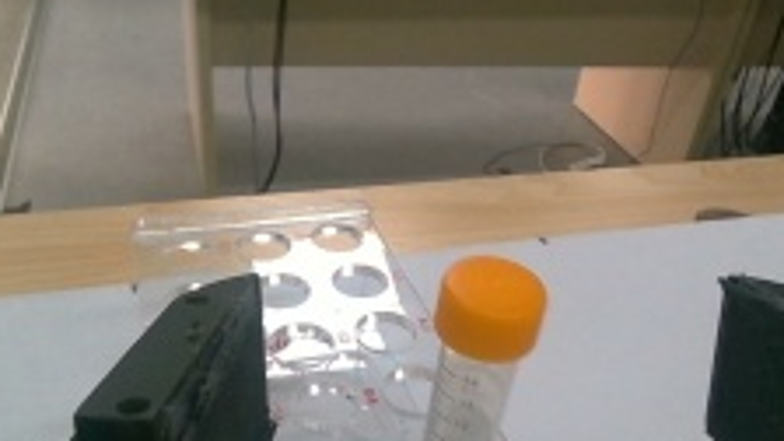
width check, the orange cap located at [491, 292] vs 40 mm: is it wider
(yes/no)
No
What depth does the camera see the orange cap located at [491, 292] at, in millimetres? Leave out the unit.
144
